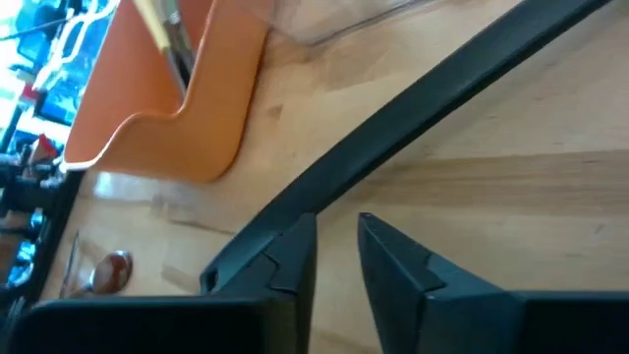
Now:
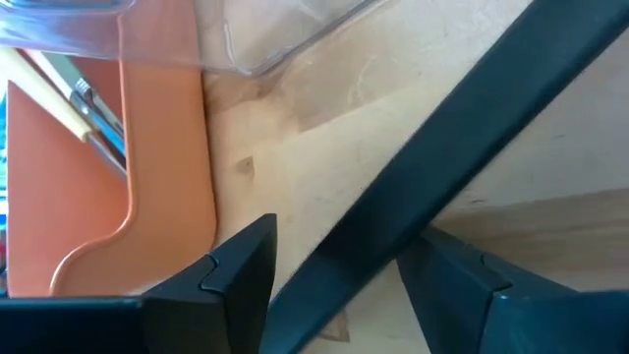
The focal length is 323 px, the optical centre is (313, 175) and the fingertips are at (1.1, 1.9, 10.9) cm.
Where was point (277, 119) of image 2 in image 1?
[312, 80]
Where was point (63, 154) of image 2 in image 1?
[137, 68]
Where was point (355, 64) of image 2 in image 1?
[381, 49]
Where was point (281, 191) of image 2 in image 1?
[296, 131]
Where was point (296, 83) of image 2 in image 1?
[335, 56]
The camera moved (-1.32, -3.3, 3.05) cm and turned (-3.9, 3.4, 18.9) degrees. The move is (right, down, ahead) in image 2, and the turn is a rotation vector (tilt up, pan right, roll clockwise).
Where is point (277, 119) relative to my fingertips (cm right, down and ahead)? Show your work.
Match in image 1: (312, 80)
Lens distortion: small
Corrected for the turn = (312, 80) rotated by (3.9, -3.4, -18.9) degrees = (258, 64)
Parallax in y = 64 − 119 = -55 px
Pixels from centre = 64 − 175 = -111 px
Depth = (focal length × move down − pixels from centre × move ahead) ÷ parallax = (323 × (-3.3) − (-111) × 3.05) ÷ (-55) = (-1065.9 − (-338.55)) ÷ (-55) = -727.35 ÷ (-55) = 13.2 cm
Right of the camera = (x − centre x) × depth ÷ focal length = (277 − 313) × 13.2 ÷ 323 = -1.5 cm
Down from the camera = (y − centre y) × depth ÷ focal length = (119 − 175) × 13.2 ÷ 323 = -2.3 cm
From the fingertips = (right, down, depth) − fingertips = (-1.5, -2.3, 13.2) − (1.1, 1.9, 10.9) = (-2.6, -4.2, 2.3) cm
Would the fingertips close on that exact spot? no
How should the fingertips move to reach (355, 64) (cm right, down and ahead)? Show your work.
Match in image 1: (381, 49)
Lens distortion: small
Corrected for the turn = (381, 49) rotated by (3.9, -3.4, -18.9) degrees = (314, 12)
Parallax in y = 12 − 64 = -52 px
Pixels from centre = 12 − 175 = -163 px
Depth = (focal length × move down − pixels from centre × move ahead) ÷ parallax = (323 × (-3.3) − (-163) × 3.05) ÷ (-52) = (-1065.9 − (-497.15)) ÷ (-52) = -568.75 ÷ (-52) = 10.9 cm
Right of the camera = (x − centre x) × depth ÷ focal length = (355 − 313) × 10.9 ÷ 323 = 1.4 cm
Down from the camera = (y − centre y) × depth ÷ focal length = (64 − 175) × 10.9 ÷ 323 = -3.7 cm
From the fingertips = (right, down, depth) − fingertips = (1.4, -3.7, 10.9) − (1.1, 1.9, 10.9) = (0.3, -5.6, 0.0) cm
Would the fingertips close on that exact spot? no
